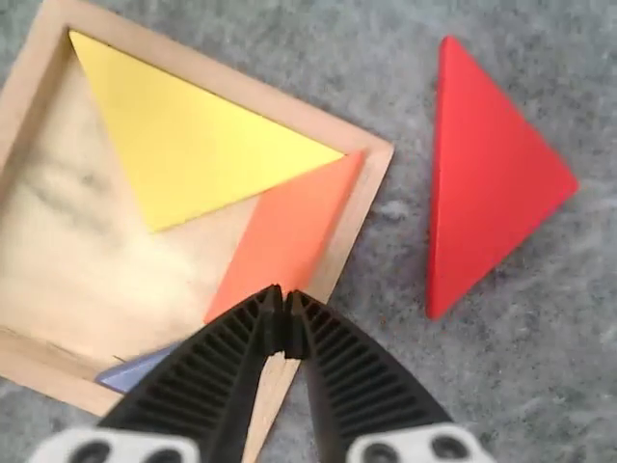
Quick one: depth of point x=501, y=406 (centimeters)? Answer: About 16 cm from the camera.
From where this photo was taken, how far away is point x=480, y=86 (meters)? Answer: Roughly 0.15 m.
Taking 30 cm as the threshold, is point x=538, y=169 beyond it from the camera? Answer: No.
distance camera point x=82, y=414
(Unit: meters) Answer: Close to 0.15 m.
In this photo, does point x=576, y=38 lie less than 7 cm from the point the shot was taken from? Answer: No.
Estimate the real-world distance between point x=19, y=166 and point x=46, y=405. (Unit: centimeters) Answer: Best guess: 8 cm.
